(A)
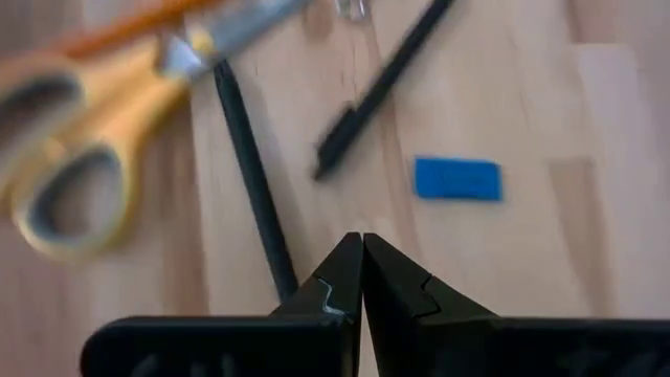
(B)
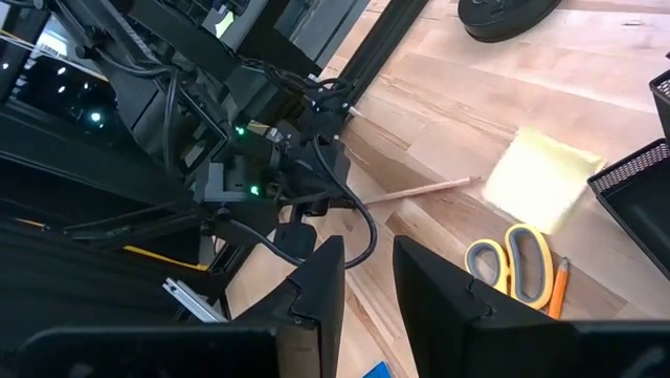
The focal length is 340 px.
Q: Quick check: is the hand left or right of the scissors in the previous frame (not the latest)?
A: right
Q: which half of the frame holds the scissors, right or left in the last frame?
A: right
